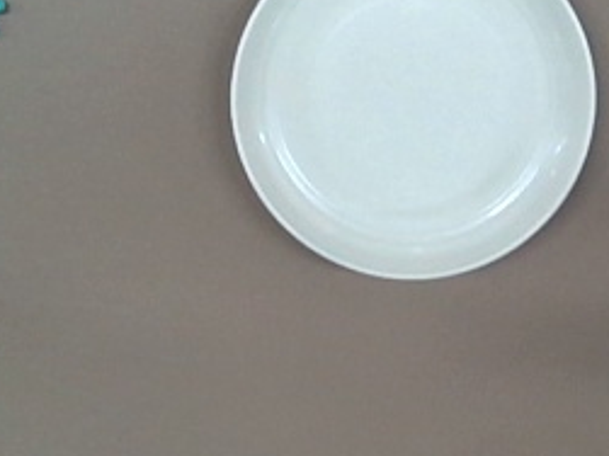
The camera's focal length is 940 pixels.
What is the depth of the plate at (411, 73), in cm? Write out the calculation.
Physical size ≈ 19.8 cm
Edge pixels: (231, 98), (595, 98)
Apparent size = 595 - 231 = 364 px
Depth = focal length * physical size / apparent size = 940 * 19.8 / 364 = 51.1 cm
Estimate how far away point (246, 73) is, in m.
0.509
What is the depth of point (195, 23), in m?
0.524
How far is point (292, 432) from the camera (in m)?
0.586
